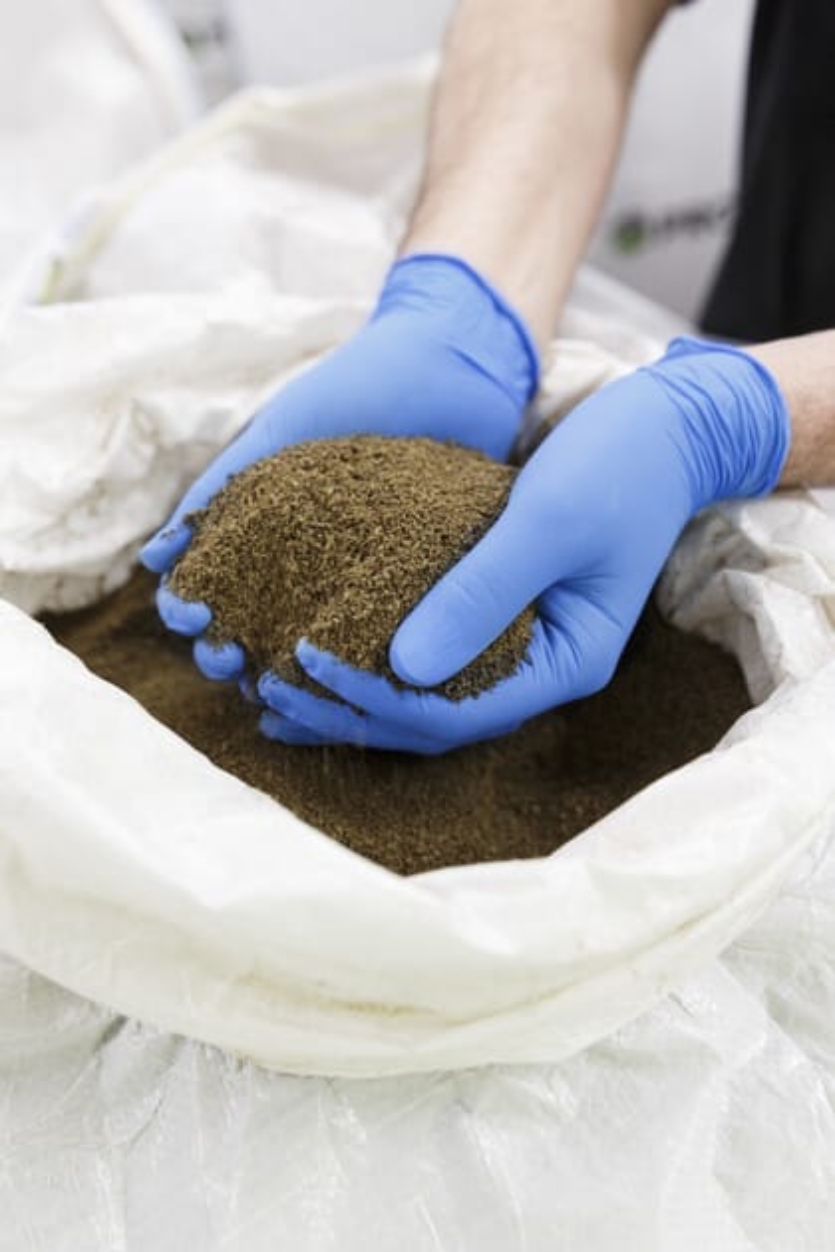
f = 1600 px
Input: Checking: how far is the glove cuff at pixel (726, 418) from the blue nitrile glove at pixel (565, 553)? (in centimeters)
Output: Roughly 8.5 cm in a straight line.
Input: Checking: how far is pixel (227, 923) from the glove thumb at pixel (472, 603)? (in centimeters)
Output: Roughly 14.7 cm in a straight line.
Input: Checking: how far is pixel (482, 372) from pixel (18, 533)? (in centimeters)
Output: Roughly 20.6 cm in a straight line.
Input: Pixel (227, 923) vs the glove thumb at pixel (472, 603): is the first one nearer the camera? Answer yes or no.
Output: Yes
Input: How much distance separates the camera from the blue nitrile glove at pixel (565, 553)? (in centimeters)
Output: I'd estimate 58.4 cm.
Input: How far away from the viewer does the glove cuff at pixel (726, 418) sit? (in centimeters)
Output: Its depth is about 60.6 cm.
